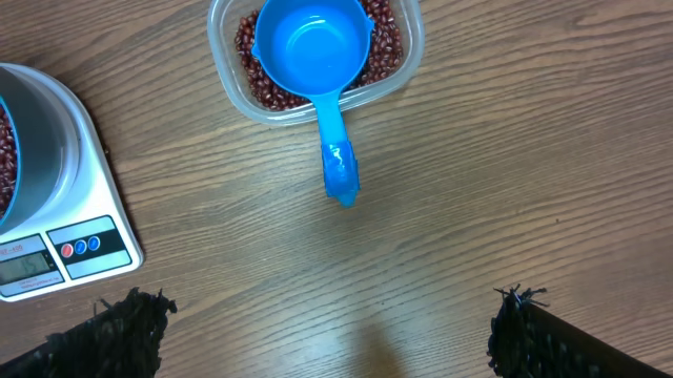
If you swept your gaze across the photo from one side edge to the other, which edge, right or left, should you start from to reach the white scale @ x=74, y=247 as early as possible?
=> Left.
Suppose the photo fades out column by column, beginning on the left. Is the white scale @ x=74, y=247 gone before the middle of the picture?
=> Yes.
